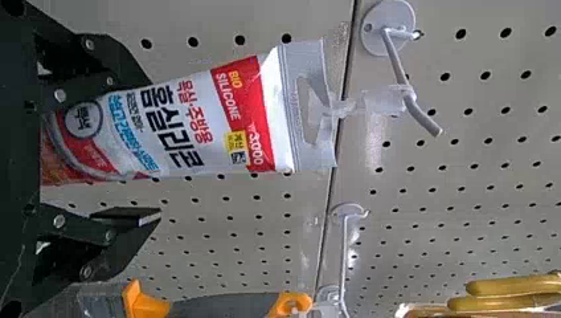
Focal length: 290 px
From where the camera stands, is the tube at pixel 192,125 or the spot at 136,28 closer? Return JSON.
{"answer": "tube at pixel 192,125"}
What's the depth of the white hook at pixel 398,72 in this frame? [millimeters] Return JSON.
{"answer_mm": 137}
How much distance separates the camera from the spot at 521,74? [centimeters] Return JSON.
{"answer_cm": 20.3}
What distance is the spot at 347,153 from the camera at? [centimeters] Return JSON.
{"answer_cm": 24.2}
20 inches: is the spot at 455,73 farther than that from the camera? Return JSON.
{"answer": false}
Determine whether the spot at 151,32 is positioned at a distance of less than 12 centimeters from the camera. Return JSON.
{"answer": false}
